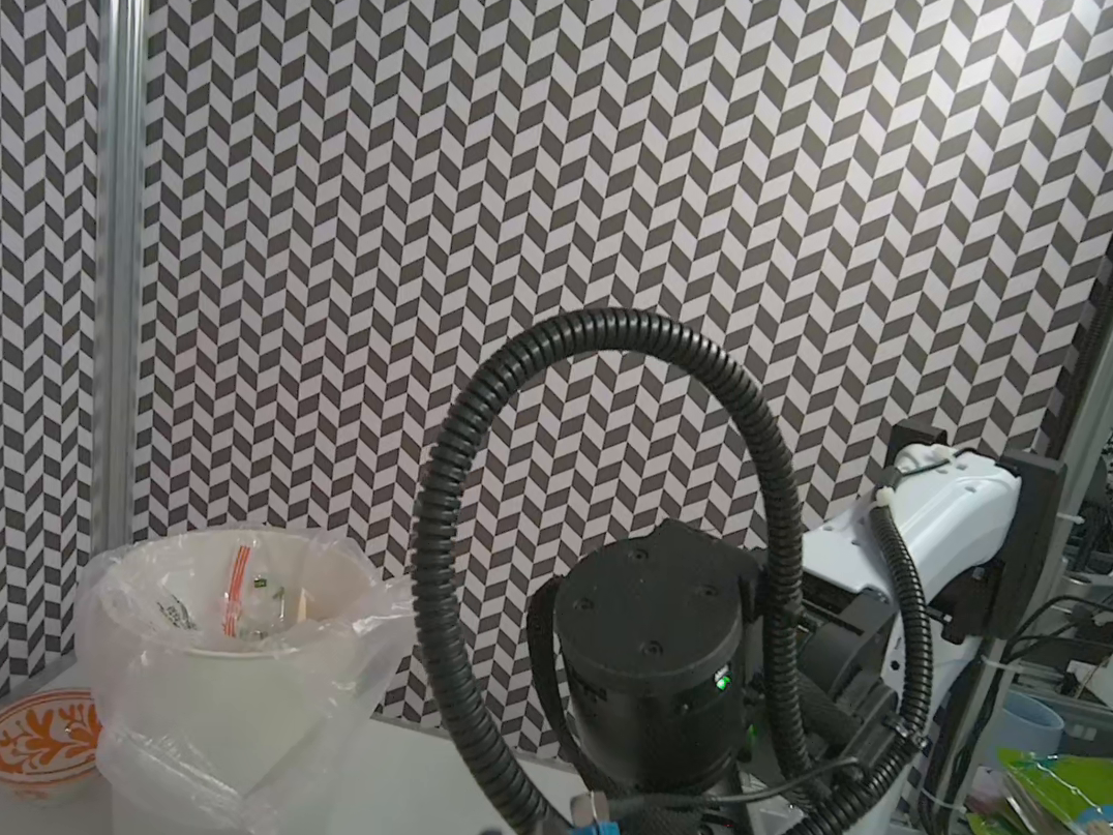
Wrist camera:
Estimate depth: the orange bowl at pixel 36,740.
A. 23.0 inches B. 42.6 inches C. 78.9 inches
A
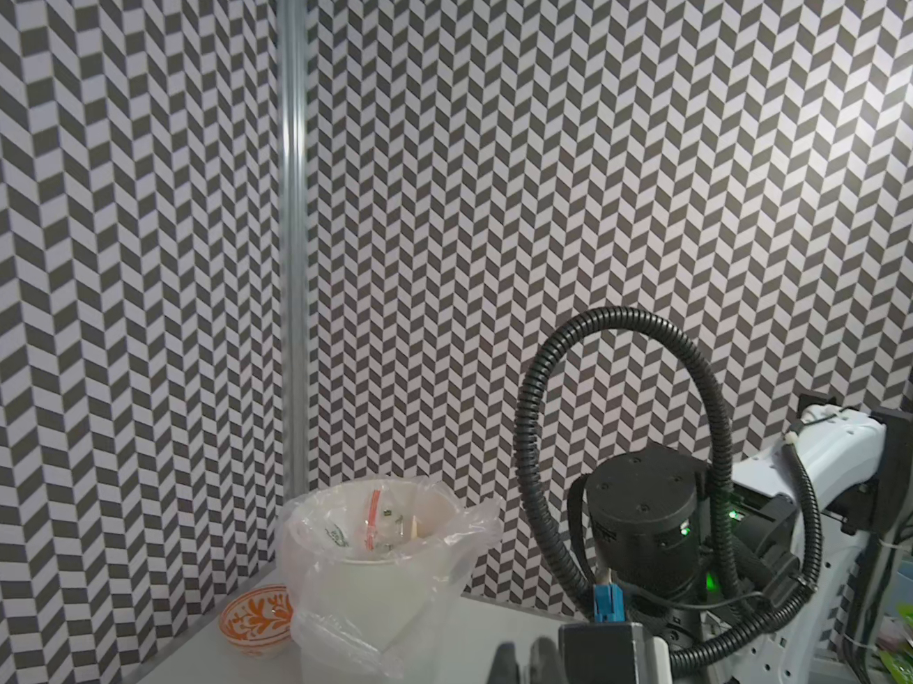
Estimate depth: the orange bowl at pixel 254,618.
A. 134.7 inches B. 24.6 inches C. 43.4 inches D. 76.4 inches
B
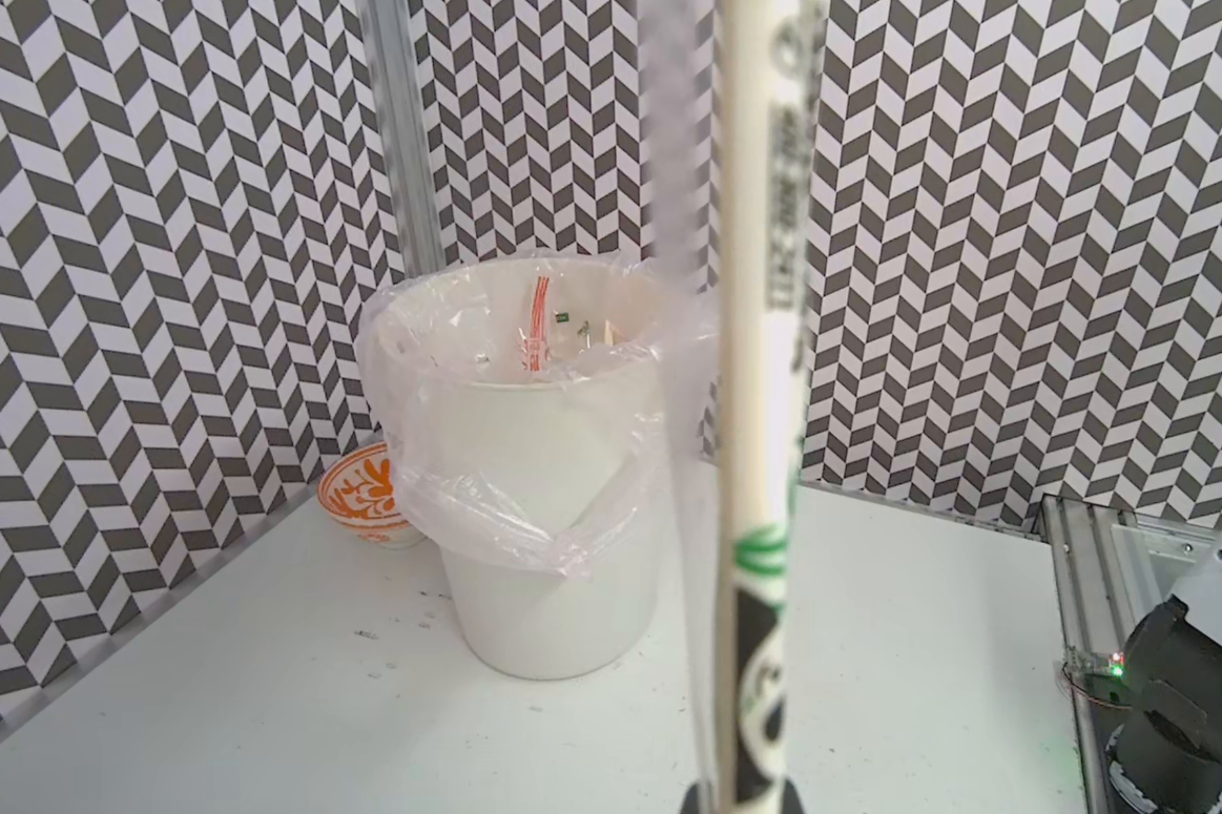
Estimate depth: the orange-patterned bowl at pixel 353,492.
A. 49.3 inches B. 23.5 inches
B
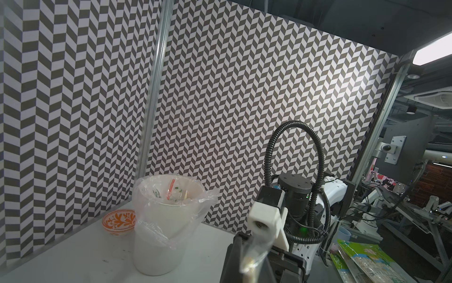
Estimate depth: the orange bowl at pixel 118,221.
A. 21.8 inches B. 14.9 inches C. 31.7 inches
A
